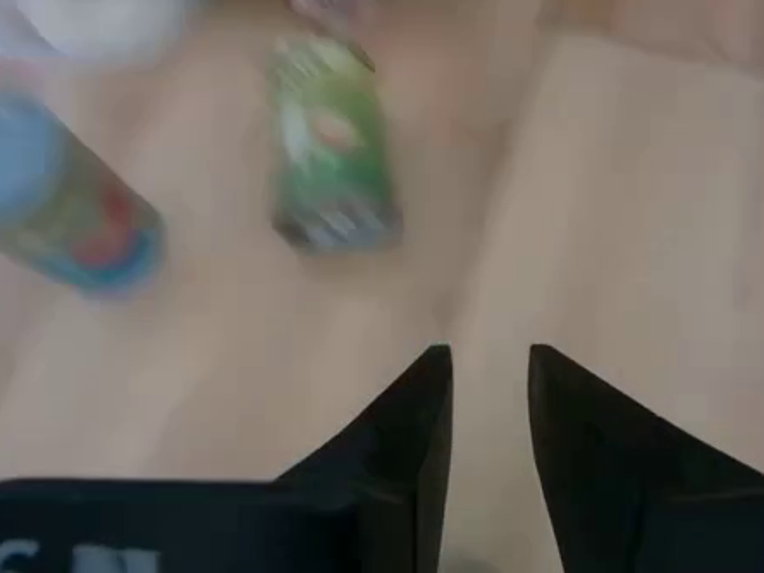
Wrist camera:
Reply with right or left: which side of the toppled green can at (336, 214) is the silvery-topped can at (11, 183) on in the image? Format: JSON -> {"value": "left"}
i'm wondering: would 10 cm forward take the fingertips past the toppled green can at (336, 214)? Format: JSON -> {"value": false}
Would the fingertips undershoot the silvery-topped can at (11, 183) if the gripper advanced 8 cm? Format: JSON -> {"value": true}
